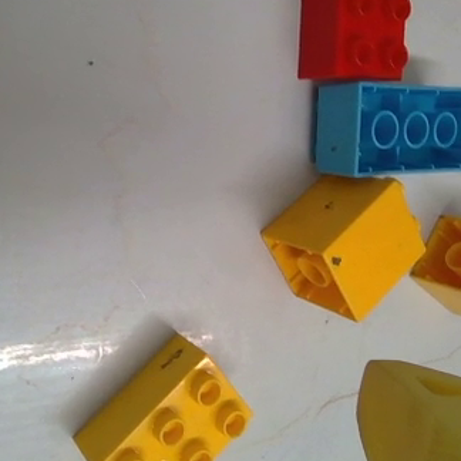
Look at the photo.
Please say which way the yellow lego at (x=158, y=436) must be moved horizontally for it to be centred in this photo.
right
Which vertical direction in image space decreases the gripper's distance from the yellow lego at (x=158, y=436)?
down
